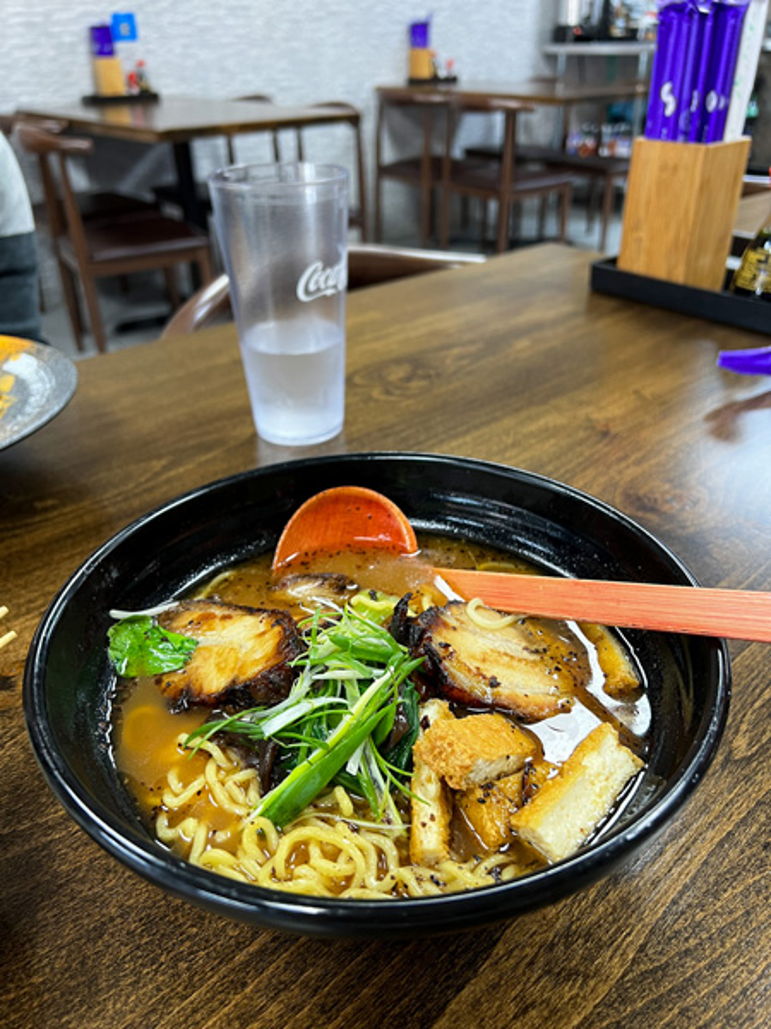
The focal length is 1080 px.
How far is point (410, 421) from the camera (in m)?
0.57
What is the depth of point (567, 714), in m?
0.35
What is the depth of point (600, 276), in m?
0.74
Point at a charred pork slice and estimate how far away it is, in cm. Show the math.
Pixel: (490, 664)
Edge pixels: (415, 628), (569, 698)
Size in the image = √((569 - 415)² + (698 - 628)²) = 169 px
Real size ≈ 5.6 cm
Distance = focal length · real size / size in the image = 1080 · 5.6 / 169 = 35.8 cm
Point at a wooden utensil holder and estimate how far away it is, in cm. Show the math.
Pixel: (682, 210)
Edge pixels: (663, 278), (699, 143)
Size in the image = √((699 - 663)² + (278 - 143)²) = 140 px
Real size ≈ 9.0 cm
Distance = focal length · real size / size in the image = 1080 · 9.0 / 140 = 69.4 cm
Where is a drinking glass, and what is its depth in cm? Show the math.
Pixel: (288, 292)
Edge pixels: (274, 165), (302, 443)
Size in the image = √((302 - 274)² + (443 - 165)²) = 279 px
Real size ≈ 13.4 cm
Distance = focal length · real size / size in the image = 1080 · 13.4 / 279 = 51.9 cm
